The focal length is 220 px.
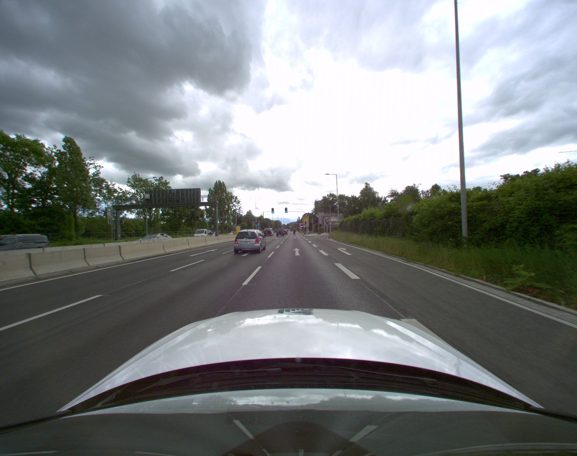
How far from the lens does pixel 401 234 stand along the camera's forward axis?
1622 centimetres

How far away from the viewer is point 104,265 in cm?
926

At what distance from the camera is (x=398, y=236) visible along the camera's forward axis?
15.2 m

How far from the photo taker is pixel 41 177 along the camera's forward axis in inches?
1220

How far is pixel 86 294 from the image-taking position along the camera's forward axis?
5257mm

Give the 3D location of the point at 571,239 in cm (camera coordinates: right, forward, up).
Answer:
(779, 603, -35)

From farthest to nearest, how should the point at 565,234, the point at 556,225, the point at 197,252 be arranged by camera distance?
the point at 197,252, the point at 556,225, the point at 565,234

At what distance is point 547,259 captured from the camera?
5539 mm

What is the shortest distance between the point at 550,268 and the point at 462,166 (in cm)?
499

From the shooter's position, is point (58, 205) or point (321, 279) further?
point (58, 205)

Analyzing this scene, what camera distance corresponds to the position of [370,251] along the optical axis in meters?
14.1

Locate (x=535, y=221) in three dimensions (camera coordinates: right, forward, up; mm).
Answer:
(7876, 6988, 179)

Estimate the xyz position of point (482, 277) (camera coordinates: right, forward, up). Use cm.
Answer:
(562, 637, -147)

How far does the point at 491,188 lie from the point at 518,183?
159 cm

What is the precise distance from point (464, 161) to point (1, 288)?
15.9 meters

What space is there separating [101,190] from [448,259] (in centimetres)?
4587

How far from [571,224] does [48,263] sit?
1626 cm

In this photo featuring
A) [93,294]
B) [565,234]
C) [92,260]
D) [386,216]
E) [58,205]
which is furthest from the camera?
[58,205]

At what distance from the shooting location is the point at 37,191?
28.9 meters

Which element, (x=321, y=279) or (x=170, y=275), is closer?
(x=321, y=279)

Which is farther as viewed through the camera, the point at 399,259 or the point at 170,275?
the point at 399,259

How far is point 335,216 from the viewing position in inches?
3074

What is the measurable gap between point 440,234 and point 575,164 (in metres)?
4.43
